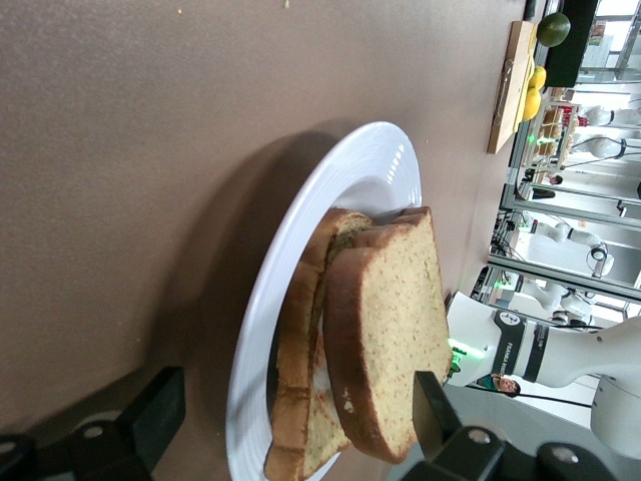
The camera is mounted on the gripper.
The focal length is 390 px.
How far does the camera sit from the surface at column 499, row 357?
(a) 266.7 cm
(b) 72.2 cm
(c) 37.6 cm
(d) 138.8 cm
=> b
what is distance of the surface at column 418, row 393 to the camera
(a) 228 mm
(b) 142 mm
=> b
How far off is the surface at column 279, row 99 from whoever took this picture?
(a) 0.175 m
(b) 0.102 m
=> a
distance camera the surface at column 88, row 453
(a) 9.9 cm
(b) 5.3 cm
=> a
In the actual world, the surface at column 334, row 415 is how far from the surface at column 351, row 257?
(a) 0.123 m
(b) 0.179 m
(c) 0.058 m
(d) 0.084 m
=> d
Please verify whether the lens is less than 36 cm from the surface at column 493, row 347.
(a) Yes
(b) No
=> b
